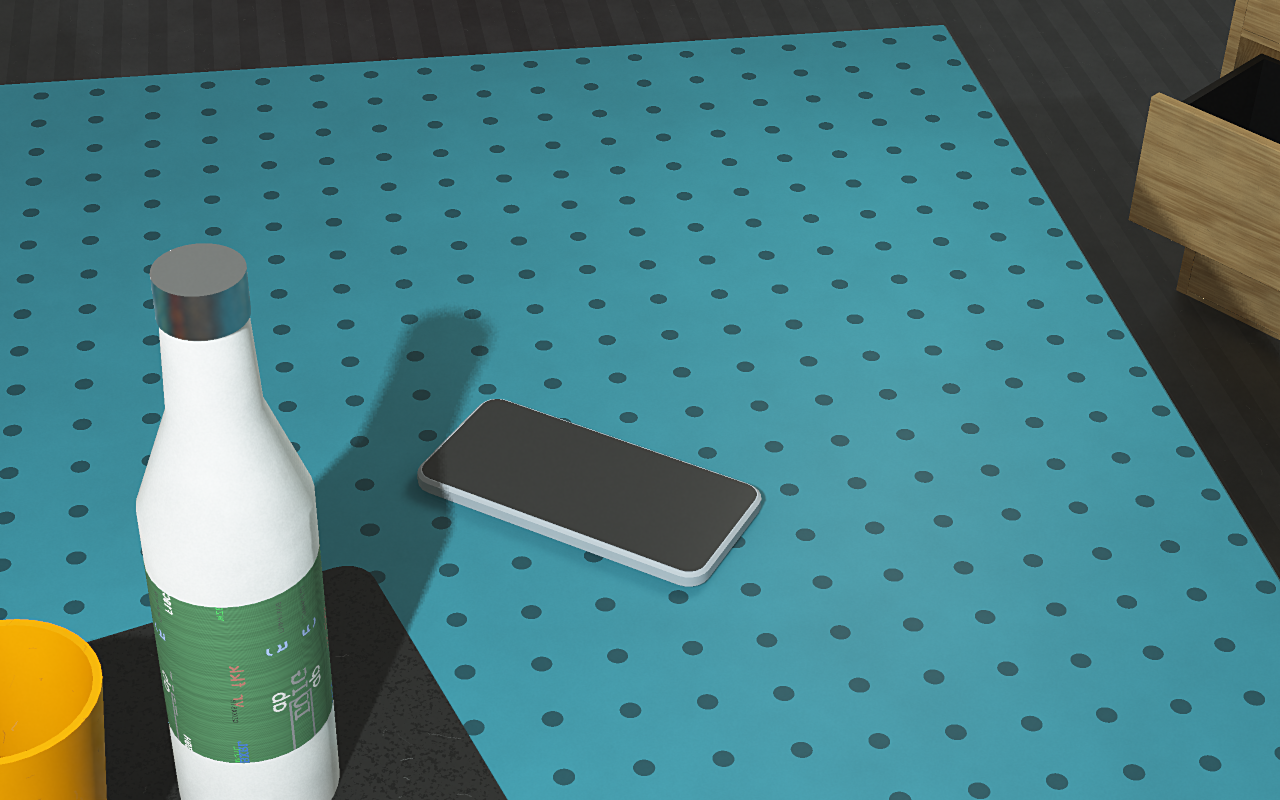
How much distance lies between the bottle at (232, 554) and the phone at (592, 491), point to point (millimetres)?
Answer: 260
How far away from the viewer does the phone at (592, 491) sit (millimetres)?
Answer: 952
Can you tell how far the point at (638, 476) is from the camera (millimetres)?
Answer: 961
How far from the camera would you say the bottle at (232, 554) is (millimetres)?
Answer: 718
